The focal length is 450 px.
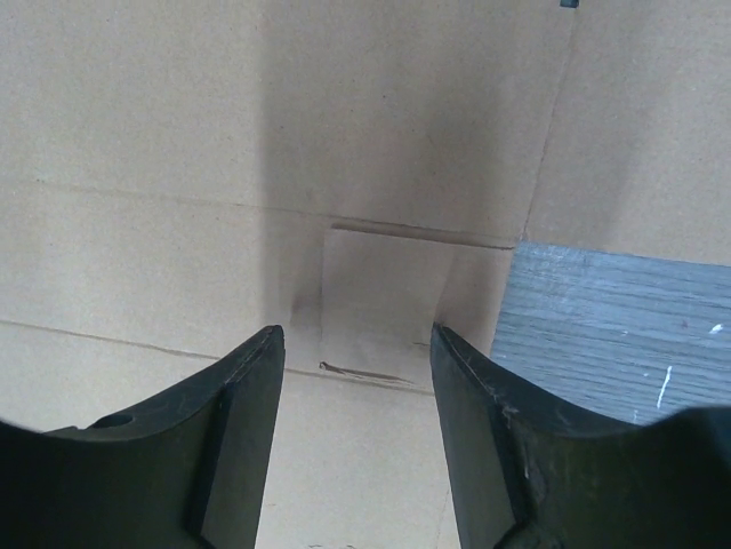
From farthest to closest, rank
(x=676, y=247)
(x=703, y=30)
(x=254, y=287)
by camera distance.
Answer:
1. (x=254, y=287)
2. (x=676, y=247)
3. (x=703, y=30)

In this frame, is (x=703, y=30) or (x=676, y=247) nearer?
(x=703, y=30)

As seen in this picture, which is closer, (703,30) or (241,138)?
(703,30)

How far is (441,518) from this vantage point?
0.19m

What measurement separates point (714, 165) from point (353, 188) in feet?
0.32

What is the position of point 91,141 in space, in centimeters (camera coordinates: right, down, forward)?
(-8.8, -4.5, 14.5)

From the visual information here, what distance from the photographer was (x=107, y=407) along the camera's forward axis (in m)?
0.20

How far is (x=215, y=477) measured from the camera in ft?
0.27

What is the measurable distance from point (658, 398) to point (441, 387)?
0.08 m

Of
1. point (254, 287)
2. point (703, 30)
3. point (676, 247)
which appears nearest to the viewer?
point (703, 30)

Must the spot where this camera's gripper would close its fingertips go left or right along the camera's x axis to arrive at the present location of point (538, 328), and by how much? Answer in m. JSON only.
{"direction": "right", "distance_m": 0.061}

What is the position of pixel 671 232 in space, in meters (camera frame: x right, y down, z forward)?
(0.089, -0.013, 0.127)

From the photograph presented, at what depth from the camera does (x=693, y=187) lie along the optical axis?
12.1cm

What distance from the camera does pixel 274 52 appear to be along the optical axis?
0.410 feet

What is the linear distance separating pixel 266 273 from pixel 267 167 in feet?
0.12

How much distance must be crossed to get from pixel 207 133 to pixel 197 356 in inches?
3.39

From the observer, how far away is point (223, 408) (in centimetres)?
8.7

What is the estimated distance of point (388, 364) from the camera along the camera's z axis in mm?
162

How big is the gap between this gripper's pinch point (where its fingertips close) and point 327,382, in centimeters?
3.2

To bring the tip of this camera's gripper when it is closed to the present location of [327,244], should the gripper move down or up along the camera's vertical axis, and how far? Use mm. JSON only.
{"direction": "up", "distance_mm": 29}

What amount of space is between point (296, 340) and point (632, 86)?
12.8 cm

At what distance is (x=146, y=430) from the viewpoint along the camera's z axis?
2.60 inches

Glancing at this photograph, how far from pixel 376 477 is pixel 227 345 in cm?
8.3

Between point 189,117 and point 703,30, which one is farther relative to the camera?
point 189,117

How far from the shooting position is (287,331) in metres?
0.16

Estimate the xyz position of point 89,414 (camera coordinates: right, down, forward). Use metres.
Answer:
(-0.122, 0.061, 0.202)

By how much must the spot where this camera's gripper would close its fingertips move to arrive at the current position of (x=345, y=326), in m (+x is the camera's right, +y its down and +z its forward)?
(-0.003, -0.001, 0.009)
